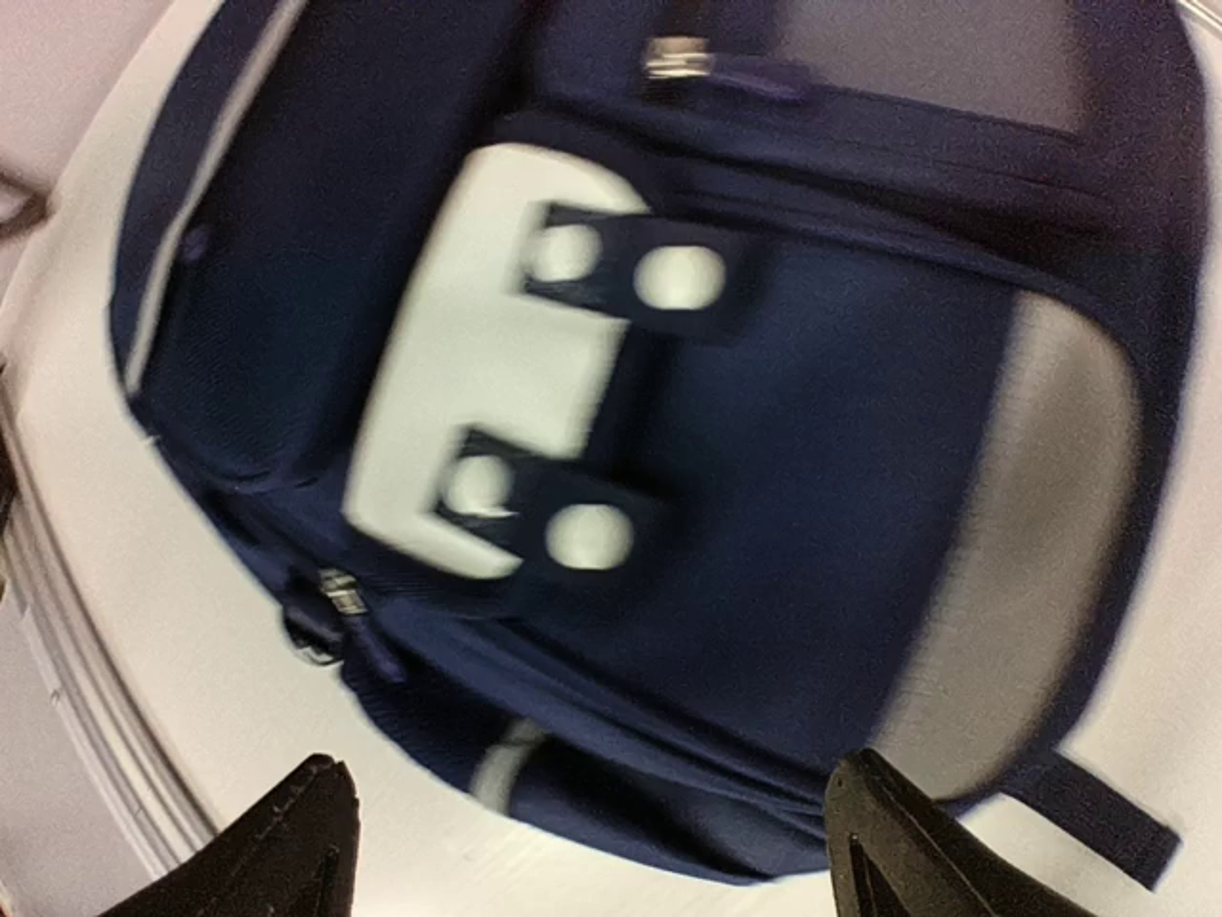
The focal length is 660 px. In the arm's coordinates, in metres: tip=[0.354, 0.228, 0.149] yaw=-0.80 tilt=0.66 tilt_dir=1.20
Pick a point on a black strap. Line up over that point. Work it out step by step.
Black strap: pixel (1066, 793)
Spot straight below the gripper: (684, 702)
Error right in the image ≈ 0.137 m
Error up in the image ≈ -0.067 m
Image right, in the arm's axes = (cos(yaw), sin(yaw)) = (cos(-0.80), sin(-0.80)) = (0.697, -0.717)
Image up, in the arm's axes = (-sin(yaw), cos(yaw)) = (0.717, 0.697)
Move = error right × image right + error up × image up = 0.137 × (0.697, -0.717) + (-0.067) × (0.717, 0.697) = (0.047, -0.145) m
Target = tip + move = (0.354, 0.228) + (0.047, -0.145) = (0.401, 0.083) m
Length of the move = √(0.047² + (-0.145)²) = 0.152 m
Lined up already (within 0.02 m)? 0.152 ≥ 0.02, so no
